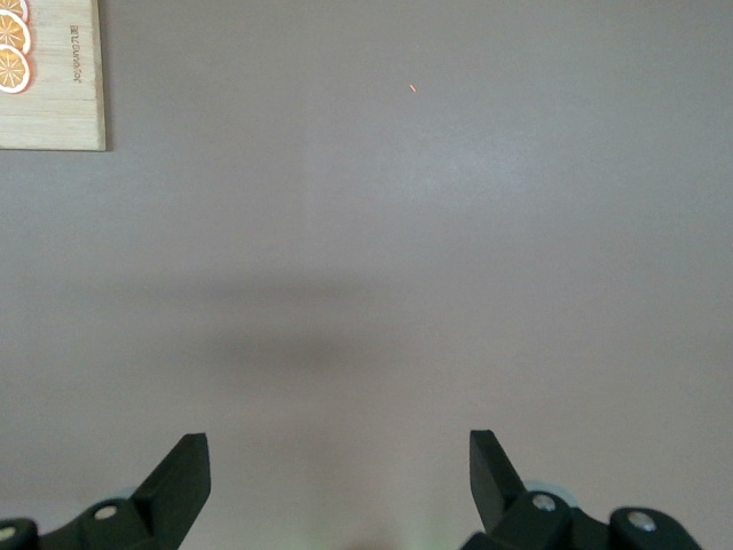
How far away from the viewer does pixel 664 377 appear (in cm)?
62.3

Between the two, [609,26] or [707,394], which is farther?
[707,394]

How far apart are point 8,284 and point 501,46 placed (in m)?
0.76

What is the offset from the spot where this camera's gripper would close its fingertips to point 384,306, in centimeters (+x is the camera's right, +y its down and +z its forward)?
(3.2, -1.8, 45.8)

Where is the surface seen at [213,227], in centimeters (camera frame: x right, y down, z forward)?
(-21.6, -6.8, 61.3)

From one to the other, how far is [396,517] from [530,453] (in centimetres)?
22.3

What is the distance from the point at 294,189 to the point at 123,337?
0.33 m

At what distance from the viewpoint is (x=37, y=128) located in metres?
0.59

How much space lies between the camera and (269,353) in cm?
63.7

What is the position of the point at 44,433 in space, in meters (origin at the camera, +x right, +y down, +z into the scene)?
(-0.494, 0.238, 0.667)

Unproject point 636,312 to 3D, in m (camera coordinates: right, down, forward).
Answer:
(0.371, 0.049, 0.611)

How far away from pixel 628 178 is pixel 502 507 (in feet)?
1.95

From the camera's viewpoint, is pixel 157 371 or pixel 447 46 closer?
pixel 447 46

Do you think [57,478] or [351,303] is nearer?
[351,303]

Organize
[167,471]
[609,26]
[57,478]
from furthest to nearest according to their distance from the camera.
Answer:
[57,478] > [609,26] > [167,471]

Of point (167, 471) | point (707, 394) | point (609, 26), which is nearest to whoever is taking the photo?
point (167, 471)

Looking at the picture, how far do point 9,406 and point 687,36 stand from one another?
3.529 ft

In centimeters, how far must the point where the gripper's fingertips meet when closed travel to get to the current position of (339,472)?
55.0

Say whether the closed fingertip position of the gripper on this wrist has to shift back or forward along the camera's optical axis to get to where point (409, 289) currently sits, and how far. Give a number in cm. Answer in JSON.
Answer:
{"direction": "forward", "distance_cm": 45.3}

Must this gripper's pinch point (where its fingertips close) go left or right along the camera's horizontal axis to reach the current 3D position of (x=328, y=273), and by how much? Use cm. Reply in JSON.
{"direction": "left", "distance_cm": 4.6}

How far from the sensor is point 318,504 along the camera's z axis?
2.196 feet

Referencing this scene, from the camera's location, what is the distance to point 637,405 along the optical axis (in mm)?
630

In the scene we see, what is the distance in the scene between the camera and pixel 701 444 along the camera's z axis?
635mm

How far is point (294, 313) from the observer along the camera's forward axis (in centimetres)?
62.7

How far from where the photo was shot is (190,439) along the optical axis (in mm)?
148

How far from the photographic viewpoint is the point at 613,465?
2.113 ft

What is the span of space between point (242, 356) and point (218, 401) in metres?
0.08
